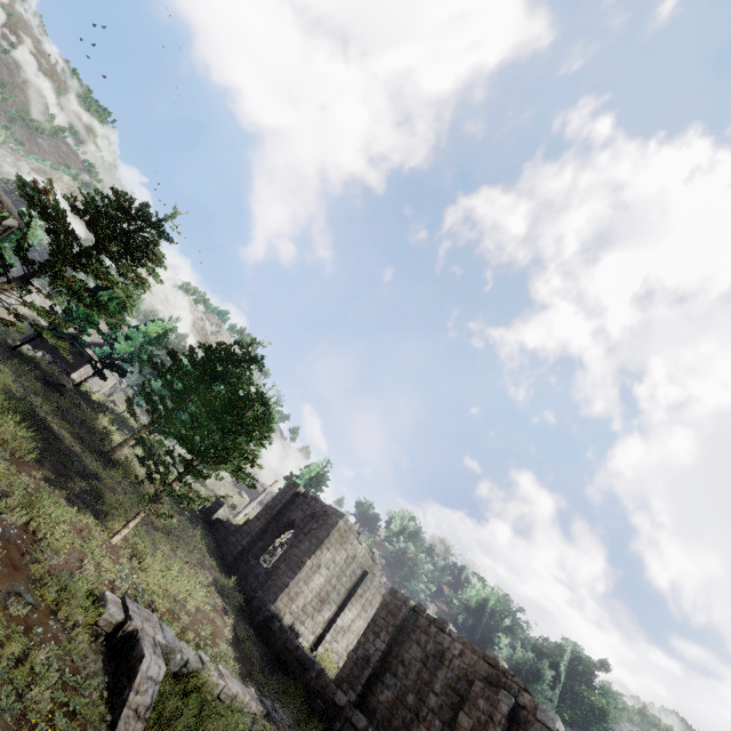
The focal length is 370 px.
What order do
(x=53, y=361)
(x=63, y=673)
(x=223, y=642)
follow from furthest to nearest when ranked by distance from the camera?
1. (x=53, y=361)
2. (x=223, y=642)
3. (x=63, y=673)

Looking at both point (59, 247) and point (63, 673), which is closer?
point (63, 673)

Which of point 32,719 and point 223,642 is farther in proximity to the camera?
point 223,642

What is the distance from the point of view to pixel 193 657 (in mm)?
10680

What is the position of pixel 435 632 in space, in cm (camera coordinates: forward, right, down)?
(1520, 292, 1109)

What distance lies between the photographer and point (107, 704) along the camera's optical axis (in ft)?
25.2

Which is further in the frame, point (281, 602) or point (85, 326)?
point (85, 326)

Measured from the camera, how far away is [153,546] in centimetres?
1550

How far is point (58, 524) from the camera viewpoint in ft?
33.6

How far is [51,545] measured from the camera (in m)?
9.77

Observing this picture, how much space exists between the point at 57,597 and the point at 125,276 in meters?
14.0

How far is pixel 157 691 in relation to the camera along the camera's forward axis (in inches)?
329

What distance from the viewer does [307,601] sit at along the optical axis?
2052 centimetres

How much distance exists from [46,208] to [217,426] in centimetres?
1119

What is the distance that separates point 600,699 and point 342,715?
4523 centimetres

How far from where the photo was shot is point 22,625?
24.0 feet

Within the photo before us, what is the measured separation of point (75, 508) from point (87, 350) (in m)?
34.7

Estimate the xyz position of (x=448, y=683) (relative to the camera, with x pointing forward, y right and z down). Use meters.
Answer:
(13.63, 3.09, 11.86)

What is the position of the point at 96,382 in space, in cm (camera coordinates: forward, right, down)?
(5366, -3949, 243)

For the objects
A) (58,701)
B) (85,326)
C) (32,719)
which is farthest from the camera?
(85,326)

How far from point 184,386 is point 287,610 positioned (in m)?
13.9

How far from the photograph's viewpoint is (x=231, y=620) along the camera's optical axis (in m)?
15.2

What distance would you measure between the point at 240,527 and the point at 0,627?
727 inches
